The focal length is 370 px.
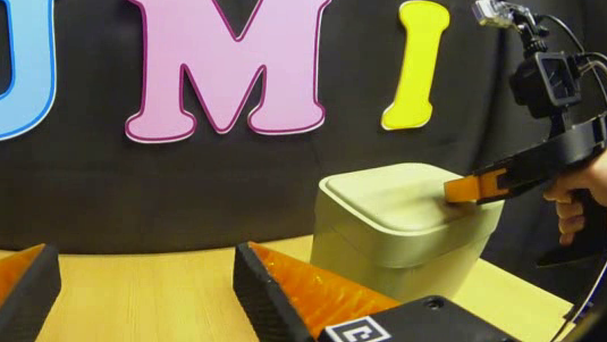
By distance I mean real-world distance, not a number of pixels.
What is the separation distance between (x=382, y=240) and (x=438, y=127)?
0.610 metres

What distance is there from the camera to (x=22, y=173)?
0.478m

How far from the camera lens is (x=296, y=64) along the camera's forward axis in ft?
2.004

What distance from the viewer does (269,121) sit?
63.0 cm

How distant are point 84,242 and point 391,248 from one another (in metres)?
0.562

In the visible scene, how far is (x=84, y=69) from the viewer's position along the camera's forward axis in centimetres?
44.6

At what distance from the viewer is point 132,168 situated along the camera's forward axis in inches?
22.26

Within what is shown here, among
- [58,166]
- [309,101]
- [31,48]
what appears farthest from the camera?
[309,101]

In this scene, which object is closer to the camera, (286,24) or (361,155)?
(286,24)

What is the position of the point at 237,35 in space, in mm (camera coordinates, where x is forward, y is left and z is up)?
(539, 97, 243)

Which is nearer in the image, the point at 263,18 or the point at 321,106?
the point at 263,18

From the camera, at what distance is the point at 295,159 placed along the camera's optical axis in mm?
714

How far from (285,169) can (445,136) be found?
0.480 metres

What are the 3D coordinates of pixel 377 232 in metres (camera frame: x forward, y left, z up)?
(0.379, -0.082, -0.074)

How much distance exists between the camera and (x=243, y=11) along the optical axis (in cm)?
52.8

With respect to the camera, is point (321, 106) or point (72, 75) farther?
point (321, 106)

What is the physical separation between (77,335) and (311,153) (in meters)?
0.555

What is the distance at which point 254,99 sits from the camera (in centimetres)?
60.5

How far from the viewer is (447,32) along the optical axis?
0.791 meters

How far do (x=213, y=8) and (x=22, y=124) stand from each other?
375 millimetres

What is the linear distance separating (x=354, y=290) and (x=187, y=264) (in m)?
0.661

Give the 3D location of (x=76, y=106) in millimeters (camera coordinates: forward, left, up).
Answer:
(466, 343, 105)

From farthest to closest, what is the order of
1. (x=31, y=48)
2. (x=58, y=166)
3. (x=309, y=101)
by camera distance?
1. (x=309, y=101)
2. (x=58, y=166)
3. (x=31, y=48)
